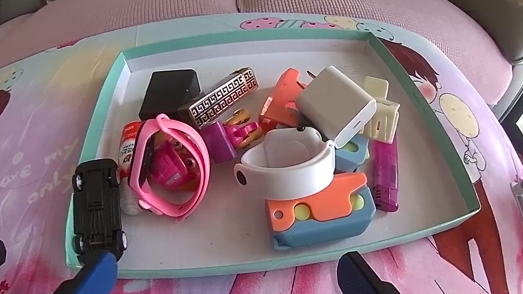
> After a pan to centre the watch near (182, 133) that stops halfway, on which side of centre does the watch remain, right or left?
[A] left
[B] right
[A] left
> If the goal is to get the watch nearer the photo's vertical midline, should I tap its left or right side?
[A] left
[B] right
[A] left
